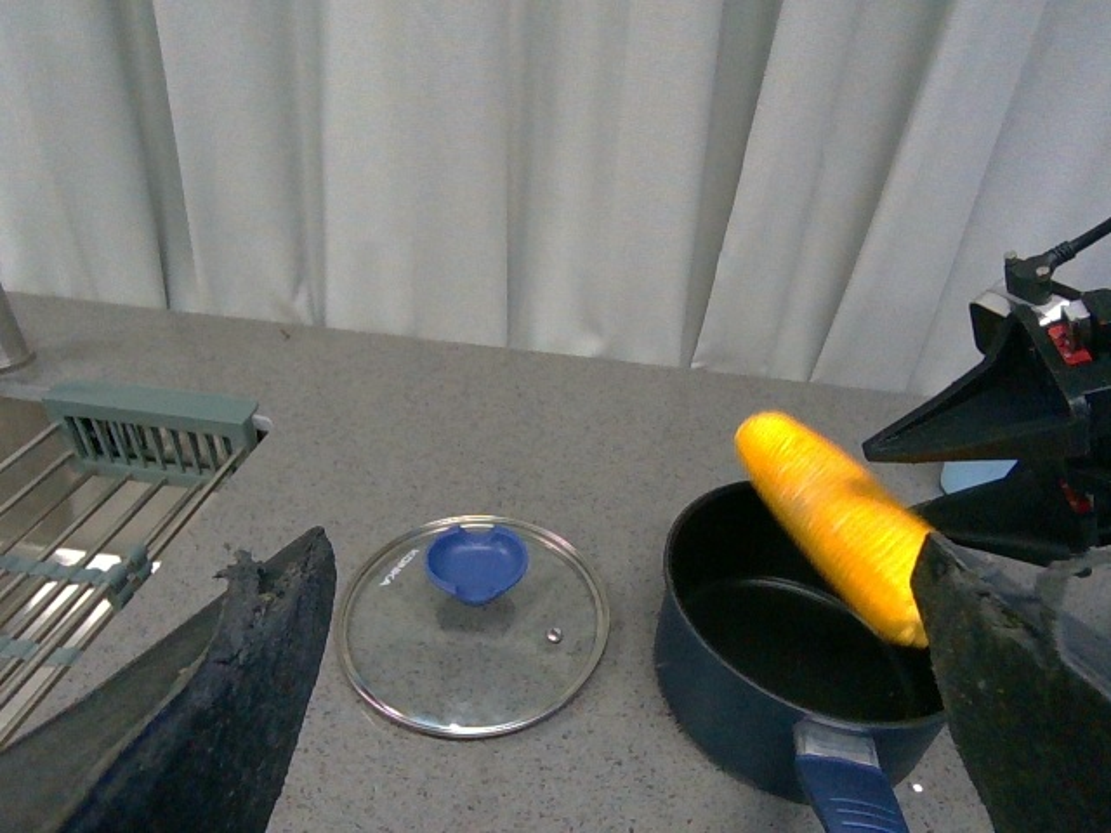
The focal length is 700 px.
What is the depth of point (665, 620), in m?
0.383
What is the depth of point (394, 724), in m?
0.378
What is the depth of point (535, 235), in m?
0.688
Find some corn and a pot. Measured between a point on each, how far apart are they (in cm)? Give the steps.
Corn: at (842, 519), depth ≈ 26.2 cm
Pot: at (782, 669), depth ≈ 41.7 cm
Offset in the image plane ≈ 11.5 cm
Depth offset = 41.7 - 26.2 = 15.5 cm
Distance = √(offset in the image plane² + depth offset²) = √(11.5² + 15.5²) = 19.3 cm
